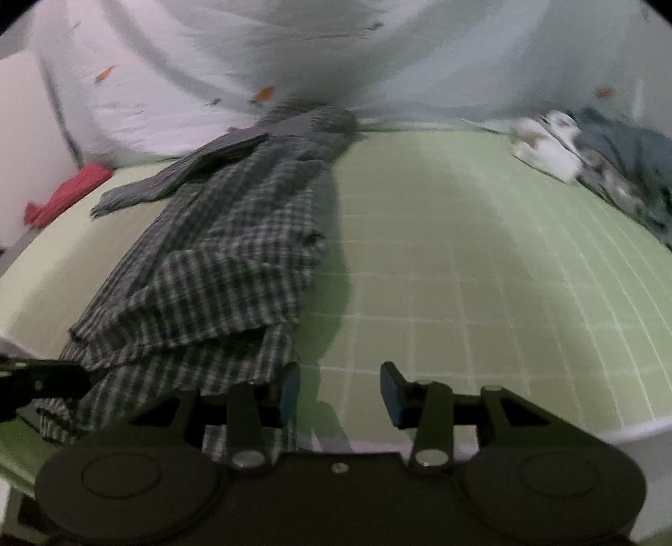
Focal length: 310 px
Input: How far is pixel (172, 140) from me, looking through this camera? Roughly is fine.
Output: 59 cm
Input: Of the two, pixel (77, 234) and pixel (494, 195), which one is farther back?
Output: pixel (77, 234)
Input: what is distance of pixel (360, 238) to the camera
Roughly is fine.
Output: 29 cm
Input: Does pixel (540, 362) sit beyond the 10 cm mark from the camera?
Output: yes
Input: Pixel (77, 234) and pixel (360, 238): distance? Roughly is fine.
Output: 50 cm
